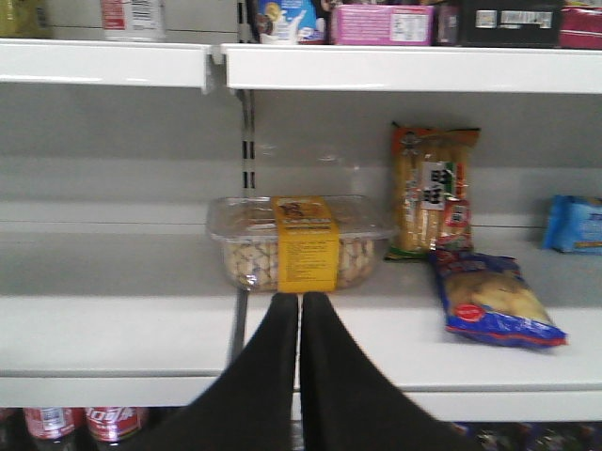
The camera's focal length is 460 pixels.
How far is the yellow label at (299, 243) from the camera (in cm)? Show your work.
Physical span ≈ 6.9 cm
Edges: (278, 245), (337, 241)
Span in the image = √((337 - 278)² + (245 - 241)²) = 59 px
Distance = focal length × physical span / span in the image = 460 × 6.9 / 59 = 53.8 cm
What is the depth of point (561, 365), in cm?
45.5
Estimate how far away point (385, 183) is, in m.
0.740
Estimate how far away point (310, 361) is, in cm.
8.9
